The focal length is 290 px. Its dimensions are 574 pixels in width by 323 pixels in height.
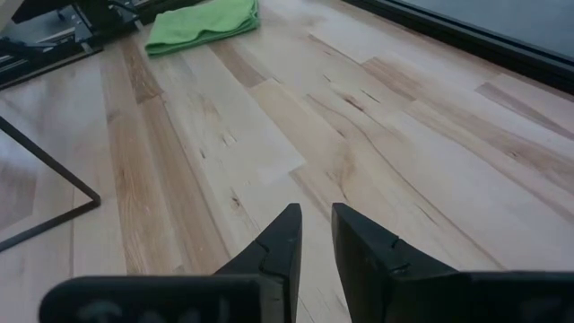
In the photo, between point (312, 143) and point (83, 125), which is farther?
point (83, 125)

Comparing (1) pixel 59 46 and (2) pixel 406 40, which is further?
(1) pixel 59 46

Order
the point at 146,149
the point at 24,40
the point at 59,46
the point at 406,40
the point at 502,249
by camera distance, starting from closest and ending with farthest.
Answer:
the point at 502,249
the point at 146,149
the point at 406,40
the point at 59,46
the point at 24,40

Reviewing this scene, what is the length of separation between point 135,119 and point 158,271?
8.78 inches

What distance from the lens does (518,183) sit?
214mm

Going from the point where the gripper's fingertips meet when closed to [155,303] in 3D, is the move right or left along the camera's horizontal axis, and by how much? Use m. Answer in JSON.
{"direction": "left", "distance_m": 0.027}

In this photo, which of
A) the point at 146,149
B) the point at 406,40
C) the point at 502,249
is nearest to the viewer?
the point at 502,249

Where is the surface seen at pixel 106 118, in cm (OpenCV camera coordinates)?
(-24.4, -5.9, 38.9)

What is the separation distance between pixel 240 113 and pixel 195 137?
0.188 feet

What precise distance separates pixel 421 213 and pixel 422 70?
0.594 ft

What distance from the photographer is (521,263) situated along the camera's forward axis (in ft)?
0.592

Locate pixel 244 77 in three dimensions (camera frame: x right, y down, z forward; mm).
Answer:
(-57, -113, 385)

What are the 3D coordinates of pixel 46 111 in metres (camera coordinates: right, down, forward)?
(-0.367, -0.078, 0.438)

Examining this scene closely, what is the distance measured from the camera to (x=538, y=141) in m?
0.233

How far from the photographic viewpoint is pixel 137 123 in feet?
1.205

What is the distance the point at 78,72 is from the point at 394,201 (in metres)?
0.568

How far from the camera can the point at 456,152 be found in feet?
0.794

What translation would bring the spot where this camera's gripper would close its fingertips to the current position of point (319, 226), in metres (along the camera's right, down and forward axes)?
(0.014, 0.031, 0.116)

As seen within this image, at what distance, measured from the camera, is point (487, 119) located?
0.845 ft

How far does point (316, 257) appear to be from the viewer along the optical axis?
0.689ft

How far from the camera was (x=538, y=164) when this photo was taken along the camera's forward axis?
8.68 inches

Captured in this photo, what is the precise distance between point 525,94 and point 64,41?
73.3 centimetres

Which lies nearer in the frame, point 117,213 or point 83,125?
point 117,213

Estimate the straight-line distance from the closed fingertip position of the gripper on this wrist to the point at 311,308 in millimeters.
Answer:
110

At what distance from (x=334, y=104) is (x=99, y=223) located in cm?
26.1

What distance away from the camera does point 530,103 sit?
0.851 feet

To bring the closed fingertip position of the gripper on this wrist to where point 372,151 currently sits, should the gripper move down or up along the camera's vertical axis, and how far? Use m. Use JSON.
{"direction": "up", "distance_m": 0.029}
